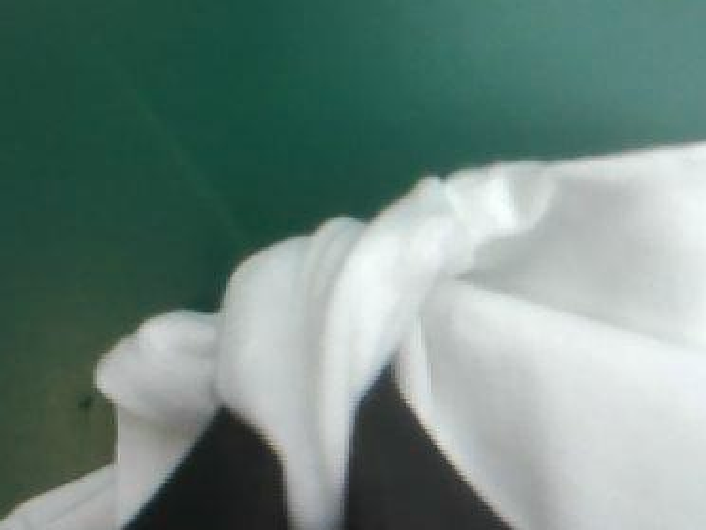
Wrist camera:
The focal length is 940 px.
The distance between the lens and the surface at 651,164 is 12 centimetres.
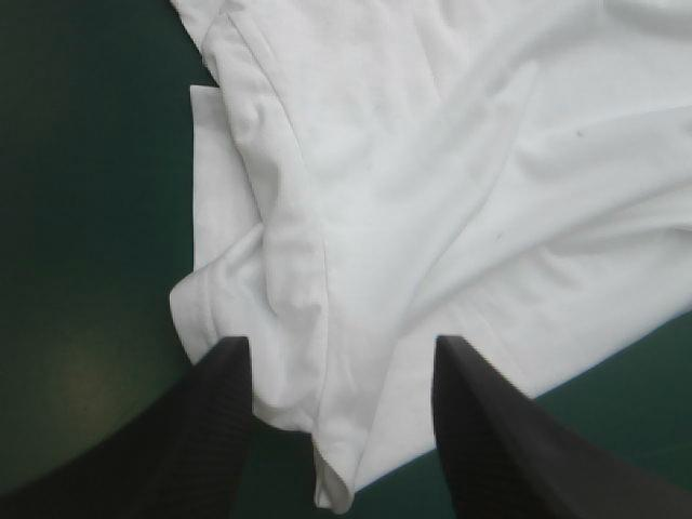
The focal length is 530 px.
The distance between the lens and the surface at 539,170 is 31 centimetres.
